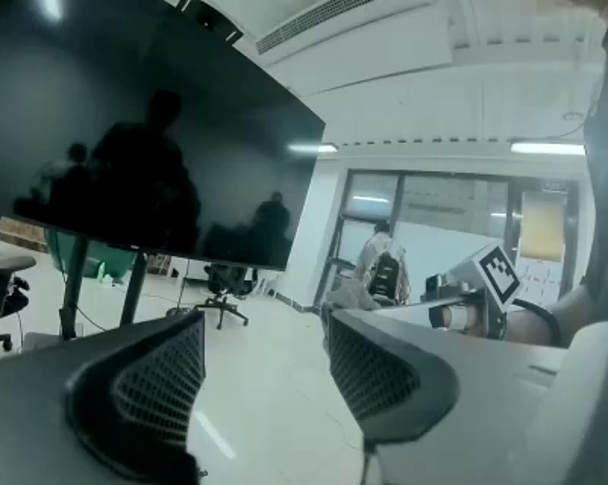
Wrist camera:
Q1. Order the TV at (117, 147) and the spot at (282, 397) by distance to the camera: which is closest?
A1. The TV at (117, 147).

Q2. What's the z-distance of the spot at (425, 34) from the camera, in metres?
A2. 1.10 m.

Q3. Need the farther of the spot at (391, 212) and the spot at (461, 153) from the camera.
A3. The spot at (391, 212).

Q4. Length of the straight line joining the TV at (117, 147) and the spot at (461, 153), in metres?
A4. 3.88 m.

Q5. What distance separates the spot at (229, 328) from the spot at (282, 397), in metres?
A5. 1.14 m.

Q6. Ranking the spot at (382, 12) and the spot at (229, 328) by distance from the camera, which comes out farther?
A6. The spot at (229, 328).

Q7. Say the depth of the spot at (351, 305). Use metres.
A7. 0.20 m.

